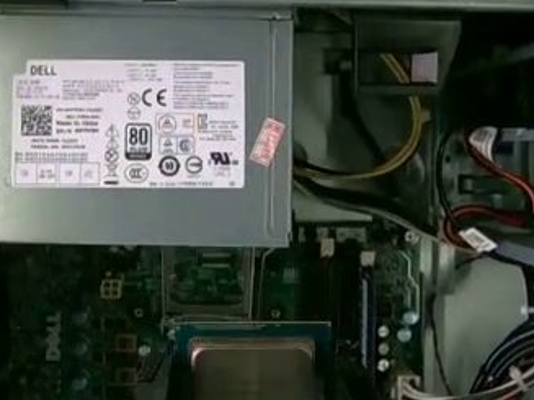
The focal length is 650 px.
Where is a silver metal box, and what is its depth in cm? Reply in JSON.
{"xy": [218, 67], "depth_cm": 21.8}
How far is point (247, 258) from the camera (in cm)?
35.7
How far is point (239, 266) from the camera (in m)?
0.357
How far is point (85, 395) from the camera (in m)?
0.352
